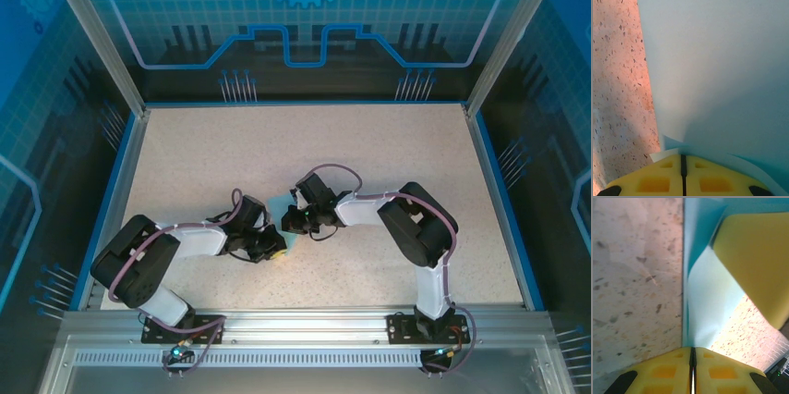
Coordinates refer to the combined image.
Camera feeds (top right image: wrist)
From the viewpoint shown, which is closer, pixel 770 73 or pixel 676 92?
pixel 770 73

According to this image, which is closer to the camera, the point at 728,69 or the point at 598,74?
the point at 728,69

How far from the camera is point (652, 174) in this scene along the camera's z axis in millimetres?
71

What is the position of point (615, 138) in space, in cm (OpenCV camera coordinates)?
(-5.4, 2.9, 13.7)

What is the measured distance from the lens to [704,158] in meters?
0.087

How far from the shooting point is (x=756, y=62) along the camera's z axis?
0.209ft

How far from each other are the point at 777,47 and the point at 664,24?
0.049m

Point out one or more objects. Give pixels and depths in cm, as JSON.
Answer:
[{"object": "blue paper", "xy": [746, 70], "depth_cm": 6.6}]

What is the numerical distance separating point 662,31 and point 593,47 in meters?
0.068

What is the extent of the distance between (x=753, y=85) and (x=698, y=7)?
0.115 ft

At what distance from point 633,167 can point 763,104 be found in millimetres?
100

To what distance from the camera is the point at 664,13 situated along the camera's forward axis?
0.083 metres

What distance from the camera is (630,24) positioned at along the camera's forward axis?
0.100 m

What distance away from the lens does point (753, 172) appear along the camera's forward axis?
0.238ft

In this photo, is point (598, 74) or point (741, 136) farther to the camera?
point (598, 74)

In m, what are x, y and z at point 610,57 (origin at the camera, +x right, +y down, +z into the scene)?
(-0.050, -0.025, 0.118)

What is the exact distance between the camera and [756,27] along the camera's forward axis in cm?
6.1

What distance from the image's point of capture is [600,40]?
122 millimetres
